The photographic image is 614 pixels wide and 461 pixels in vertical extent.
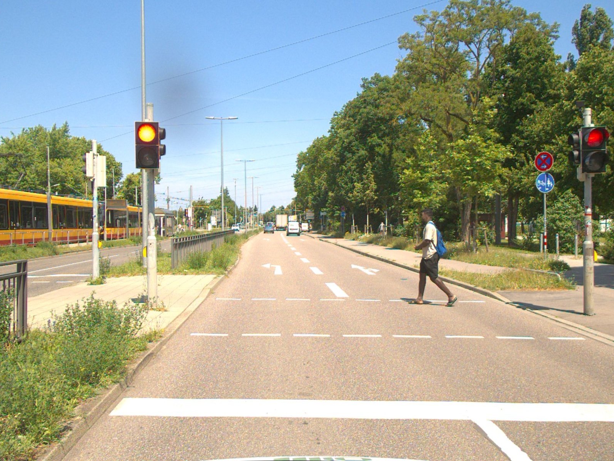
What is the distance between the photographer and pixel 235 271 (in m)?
19.9

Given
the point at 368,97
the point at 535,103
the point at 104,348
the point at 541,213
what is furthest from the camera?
the point at 368,97

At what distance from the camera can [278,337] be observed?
8.31 m

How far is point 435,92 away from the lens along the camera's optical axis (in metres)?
34.6

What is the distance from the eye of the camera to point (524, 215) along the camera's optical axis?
34954mm

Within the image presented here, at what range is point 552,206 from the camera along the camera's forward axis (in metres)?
33.3

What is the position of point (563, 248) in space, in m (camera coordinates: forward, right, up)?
(29.74, 12.15, -0.81)

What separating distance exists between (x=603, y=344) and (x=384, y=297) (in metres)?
5.23

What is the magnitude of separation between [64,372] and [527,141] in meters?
36.8

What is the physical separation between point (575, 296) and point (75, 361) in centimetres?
1068

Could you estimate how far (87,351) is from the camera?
208 inches

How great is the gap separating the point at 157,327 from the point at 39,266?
60.0 feet

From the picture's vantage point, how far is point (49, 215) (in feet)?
130

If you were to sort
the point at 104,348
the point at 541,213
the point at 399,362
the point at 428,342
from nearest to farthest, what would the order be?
1. the point at 104,348
2. the point at 399,362
3. the point at 428,342
4. the point at 541,213

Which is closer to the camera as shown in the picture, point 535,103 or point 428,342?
point 428,342

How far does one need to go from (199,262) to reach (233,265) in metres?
3.09

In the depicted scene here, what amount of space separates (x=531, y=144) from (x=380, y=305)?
29.6m

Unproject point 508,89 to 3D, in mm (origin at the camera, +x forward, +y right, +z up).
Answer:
(40546, 13067, 8692)

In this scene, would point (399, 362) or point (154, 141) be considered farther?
point (154, 141)

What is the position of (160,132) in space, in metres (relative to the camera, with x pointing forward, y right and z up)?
(10.61, -2.52, 1.61)

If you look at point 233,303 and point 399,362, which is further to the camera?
point 233,303

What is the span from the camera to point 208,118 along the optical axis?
44.0 meters

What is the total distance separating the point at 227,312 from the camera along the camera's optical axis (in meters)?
10.7
